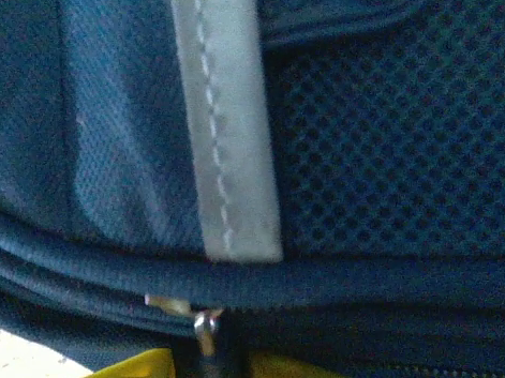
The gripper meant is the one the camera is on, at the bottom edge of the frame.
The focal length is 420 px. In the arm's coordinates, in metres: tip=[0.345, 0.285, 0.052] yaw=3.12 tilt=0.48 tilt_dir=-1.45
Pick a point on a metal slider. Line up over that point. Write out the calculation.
Metal slider: pixel (206, 324)
Going straight down, the gripper lands at: (211, 370)
Gap right in the picture ≈ 0.002 m
Gap up in the picture ≈ 0.016 m
Picture right, in the arm's axes = (cos(yaw), sin(yaw)) = (cos(3.12), sin(3.12)) = (-1.000, 0.022)
Picture up, in the arm's axes = (-sin(yaw), cos(yaw)) = (-0.022, -1.000)
Move = gap right × picture right + gap up × picture up = 0.002 × (-1.000, 0.022) + 0.016 × (-0.022, -1.000) = (-0.002, -0.016) m
New position = tip + move = (0.345, 0.285) + (-0.002, -0.016) = (0.343, 0.269) m
Distance to move = √((-0.002)² + (-0.016)²) = 0.016 m
Lined up before the move (within 0.02 m)? 0.016 < 0.02, so yes
